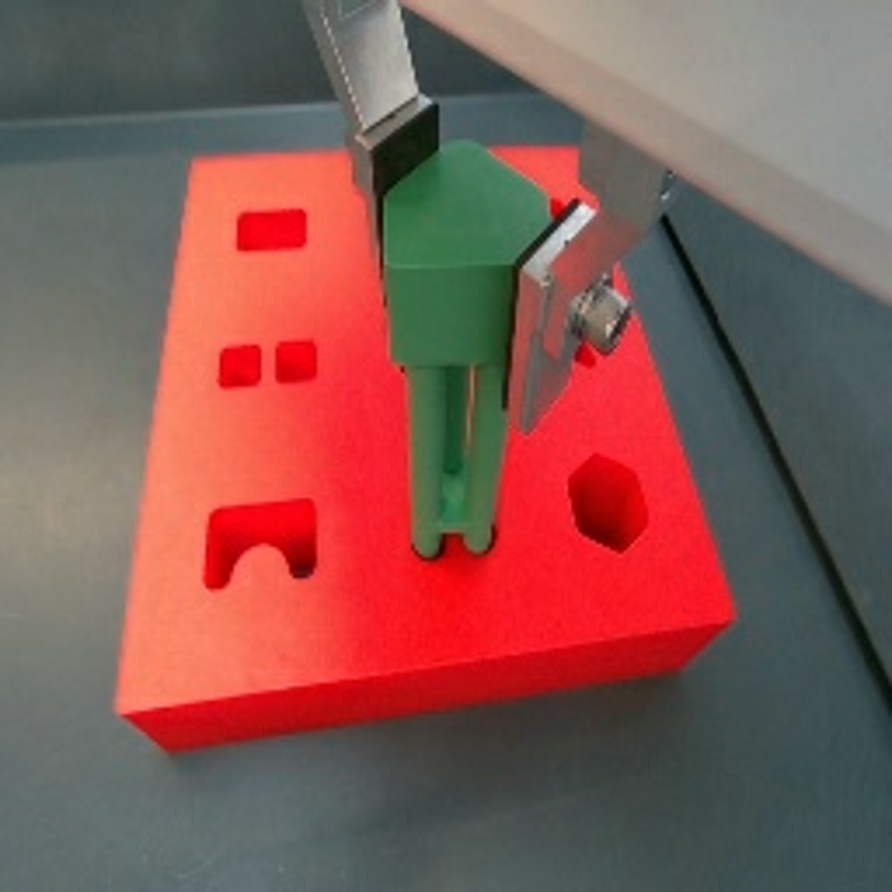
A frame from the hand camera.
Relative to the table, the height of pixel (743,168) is 21.0 centimeters.
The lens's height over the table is 24.7 centimeters.
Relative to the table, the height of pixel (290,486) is 5.1 centimeters.
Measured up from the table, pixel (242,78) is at 1.7 centimeters.
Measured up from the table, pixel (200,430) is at 5.1 centimeters.
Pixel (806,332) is 4.0 centimeters above the table.
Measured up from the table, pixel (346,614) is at 5.1 centimeters.
